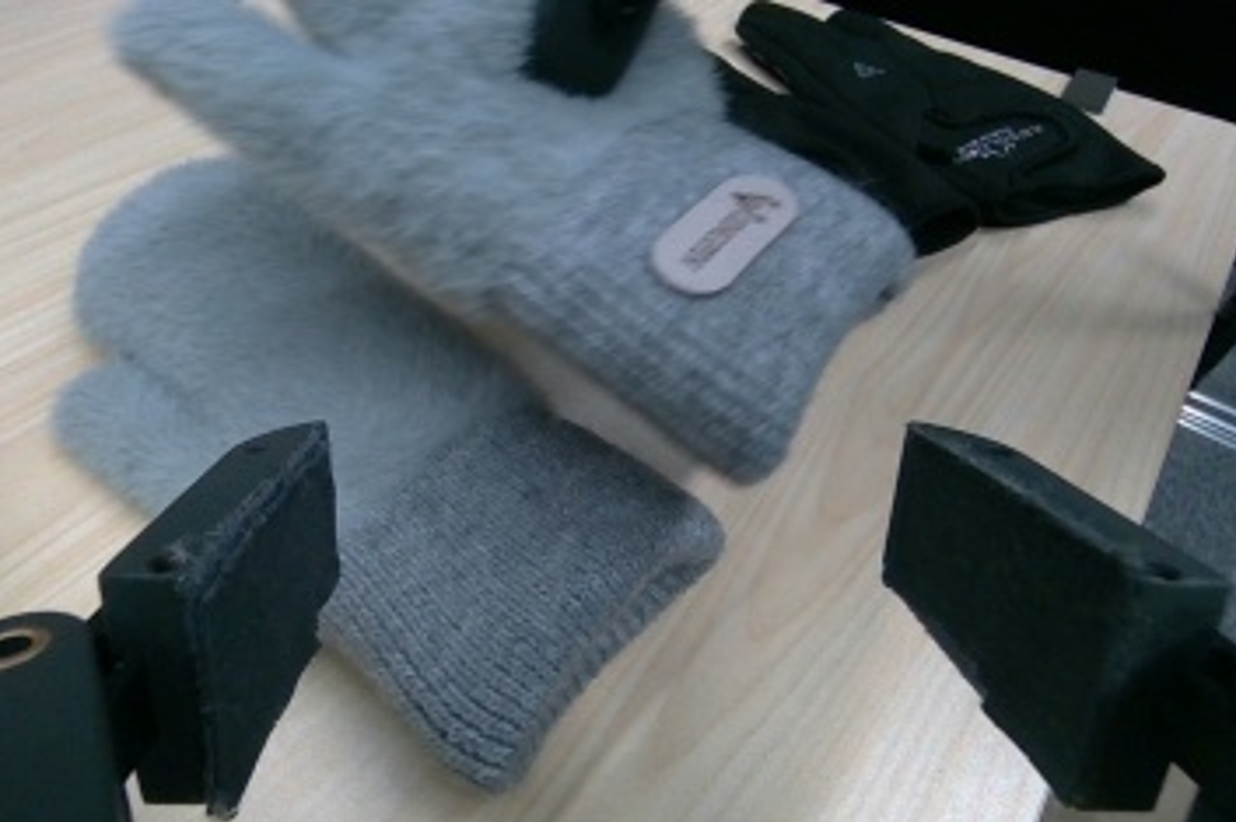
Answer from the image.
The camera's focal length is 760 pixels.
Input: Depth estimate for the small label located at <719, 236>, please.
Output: It's about 15.0 cm away.
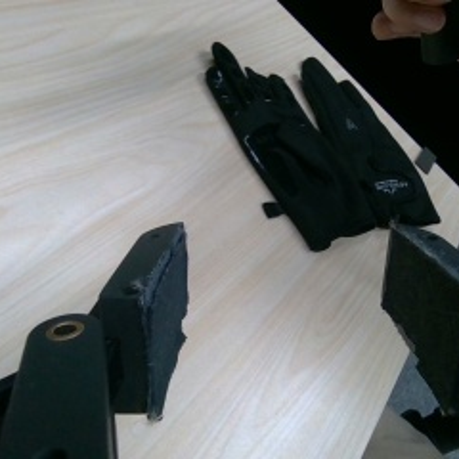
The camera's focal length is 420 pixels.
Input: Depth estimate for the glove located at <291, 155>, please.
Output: It's about 36.5 cm away.
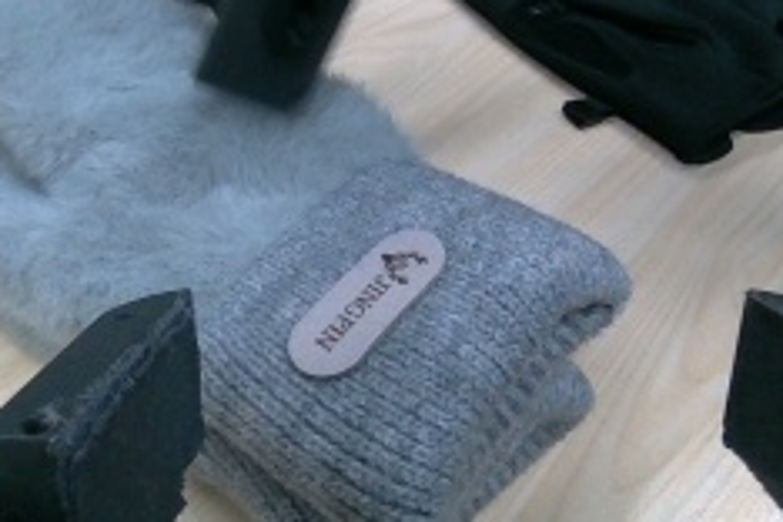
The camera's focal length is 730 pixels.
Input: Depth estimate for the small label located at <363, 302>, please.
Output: It's about 14.5 cm away.
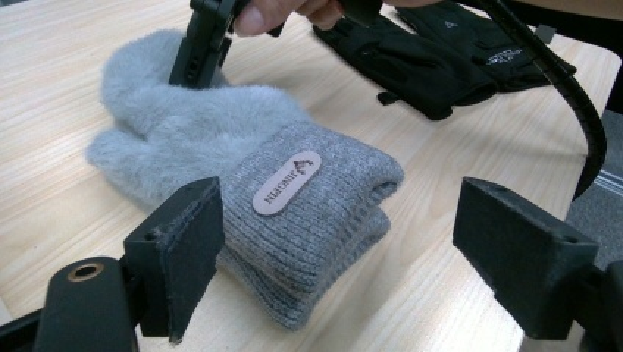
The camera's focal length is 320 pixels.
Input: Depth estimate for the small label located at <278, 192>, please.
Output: It's about 14.0 cm away.
